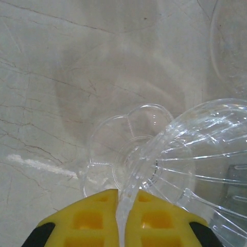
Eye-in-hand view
the spot at (173,225) distance from viewpoint - 6.2cm.
distance camera to the spot at (183,51) - 15.9cm.
distance from camera to the spot at (52,82) - 13.3cm.
lens-to-spot at (155,137) distance - 16.8cm.
estimated 3D distance, the spot at (52,82) to the spot at (183,51) - 10.2cm.
measured depth of the spot at (43,95) - 13.2cm.
measured depth of the spot at (97,124) - 14.9cm.
estimated depth of the spot at (193,16) - 15.6cm.
